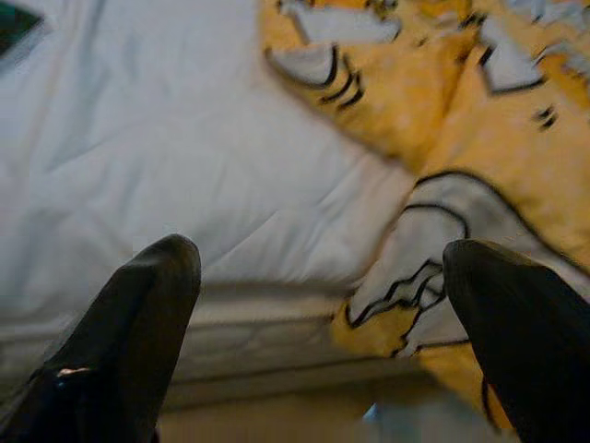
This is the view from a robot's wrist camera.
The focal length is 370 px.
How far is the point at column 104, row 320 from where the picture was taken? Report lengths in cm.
6.2 cm.
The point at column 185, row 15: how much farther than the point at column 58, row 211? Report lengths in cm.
10.0 cm.
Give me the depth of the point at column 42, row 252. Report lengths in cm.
24.3 cm.
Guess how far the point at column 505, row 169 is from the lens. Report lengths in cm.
28.9 cm.
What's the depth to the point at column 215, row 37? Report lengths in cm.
33.7 cm.
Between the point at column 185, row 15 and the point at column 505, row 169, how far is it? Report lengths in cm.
31.0 cm.
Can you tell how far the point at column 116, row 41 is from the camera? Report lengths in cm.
30.5 cm.
